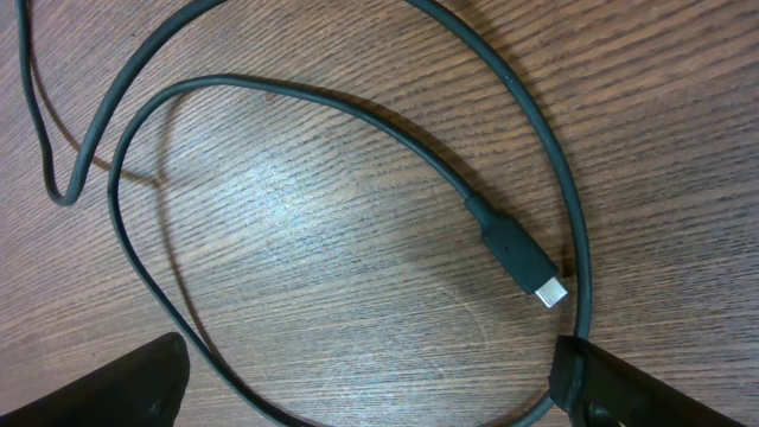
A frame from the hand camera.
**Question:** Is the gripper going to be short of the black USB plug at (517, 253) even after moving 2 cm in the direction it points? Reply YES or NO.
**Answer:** YES.

